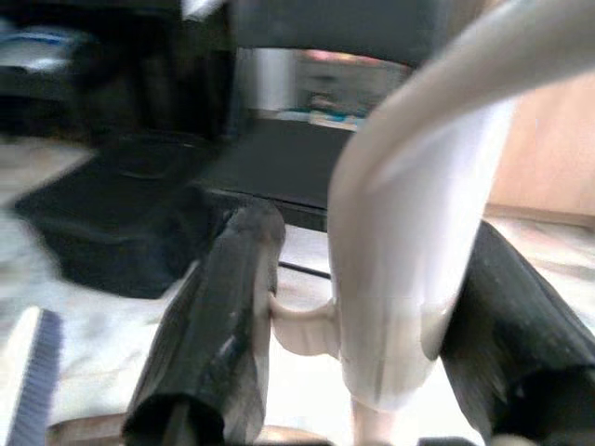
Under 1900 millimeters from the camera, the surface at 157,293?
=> Yes
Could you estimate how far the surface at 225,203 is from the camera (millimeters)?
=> Its depth is about 756 millimeters.
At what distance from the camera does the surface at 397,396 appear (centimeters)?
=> 8.1 centimeters, roughly.
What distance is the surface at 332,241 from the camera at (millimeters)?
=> It's about 68 millimeters away.
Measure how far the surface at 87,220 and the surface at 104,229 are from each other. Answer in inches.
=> About 2.4 inches, straight-line.
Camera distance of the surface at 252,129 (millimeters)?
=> 902 millimeters, roughly.
